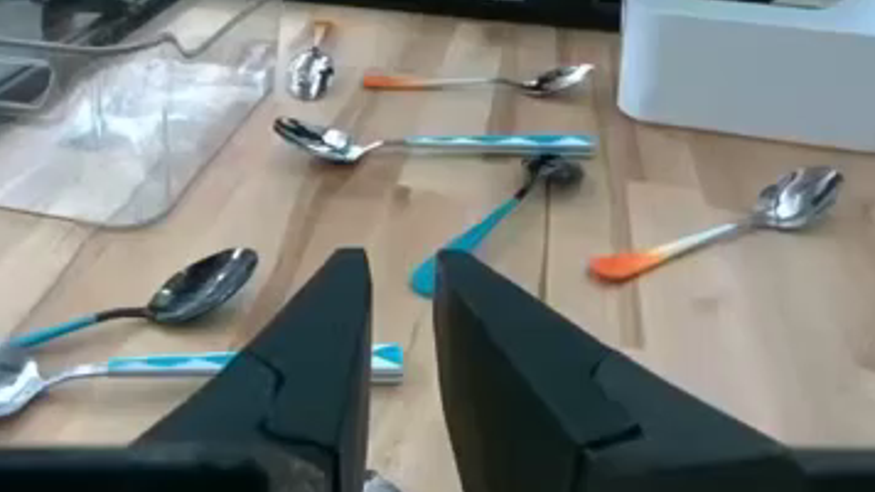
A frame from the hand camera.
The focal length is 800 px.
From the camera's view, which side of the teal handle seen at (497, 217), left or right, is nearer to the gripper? left
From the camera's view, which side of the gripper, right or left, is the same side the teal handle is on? right
